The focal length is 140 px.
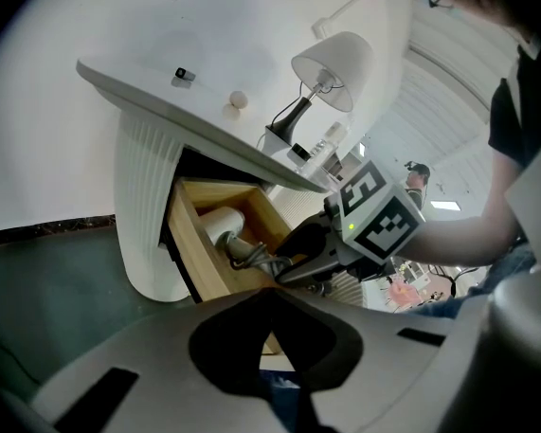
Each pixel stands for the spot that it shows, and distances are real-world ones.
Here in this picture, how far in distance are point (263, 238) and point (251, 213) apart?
0.076 meters

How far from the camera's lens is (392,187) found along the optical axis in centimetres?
9.0

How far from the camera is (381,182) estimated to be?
102 mm

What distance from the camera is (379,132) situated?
2.753 meters

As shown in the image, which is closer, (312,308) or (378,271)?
(312,308)

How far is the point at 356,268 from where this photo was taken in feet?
0.508

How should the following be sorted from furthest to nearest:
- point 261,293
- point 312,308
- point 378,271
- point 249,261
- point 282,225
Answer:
point 282,225 > point 249,261 > point 378,271 > point 261,293 > point 312,308

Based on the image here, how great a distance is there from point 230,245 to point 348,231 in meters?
0.183

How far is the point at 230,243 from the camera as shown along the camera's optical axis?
0.237 m

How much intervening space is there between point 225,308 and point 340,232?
0.470 ft

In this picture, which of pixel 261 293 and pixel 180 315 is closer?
pixel 180 315

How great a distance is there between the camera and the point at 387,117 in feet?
7.085

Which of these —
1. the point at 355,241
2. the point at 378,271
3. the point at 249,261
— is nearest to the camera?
the point at 355,241

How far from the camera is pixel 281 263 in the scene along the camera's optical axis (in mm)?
212

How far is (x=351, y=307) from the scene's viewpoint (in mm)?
68

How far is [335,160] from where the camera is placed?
153.5 cm

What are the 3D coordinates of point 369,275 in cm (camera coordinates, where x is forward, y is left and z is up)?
(15.3, -12.6, -7.5)

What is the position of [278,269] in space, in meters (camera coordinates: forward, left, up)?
(0.208, -0.011, -0.080)

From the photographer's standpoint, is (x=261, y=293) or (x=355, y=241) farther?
(x=355, y=241)

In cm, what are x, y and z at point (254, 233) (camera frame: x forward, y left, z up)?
(39.3, 4.5, -4.7)

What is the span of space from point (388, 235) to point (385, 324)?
8.9cm

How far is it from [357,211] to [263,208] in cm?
27.9

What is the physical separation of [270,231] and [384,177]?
0.983 ft
